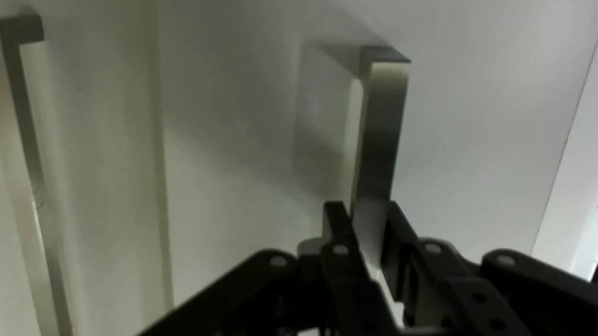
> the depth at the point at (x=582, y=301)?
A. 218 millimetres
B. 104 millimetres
B.
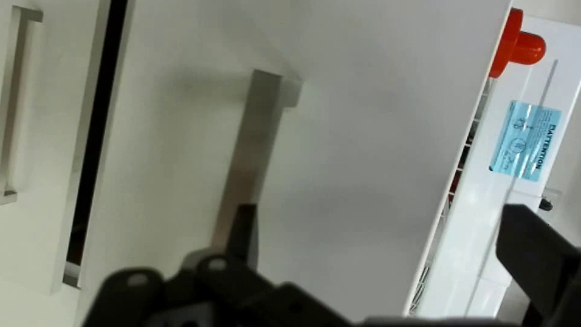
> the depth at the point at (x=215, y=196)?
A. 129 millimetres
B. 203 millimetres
B.
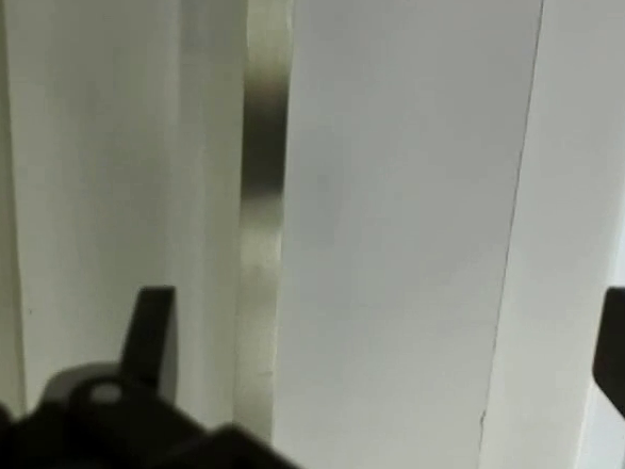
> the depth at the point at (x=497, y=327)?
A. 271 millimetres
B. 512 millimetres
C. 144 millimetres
A.
